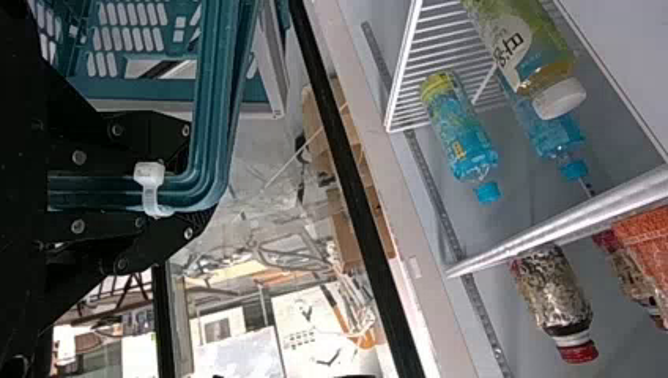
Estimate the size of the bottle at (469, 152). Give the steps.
Actual size ≈ 20.1 cm
Edges: (431, 76), (493, 200)
Apparent size = √((493 − 431)² + (200 − 76)²) = 139 px
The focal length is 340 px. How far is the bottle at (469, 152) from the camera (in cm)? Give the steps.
Depth = focal length × actual size / apparent size = 340 × 20.1 / 139 = 49.2 cm
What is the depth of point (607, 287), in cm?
55.5
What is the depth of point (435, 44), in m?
0.455
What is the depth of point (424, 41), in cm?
44.0
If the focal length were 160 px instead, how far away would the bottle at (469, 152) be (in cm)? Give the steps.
Depth = focal length × actual size / apparent size = 160 × 20.1 / 139 = 23.1 cm
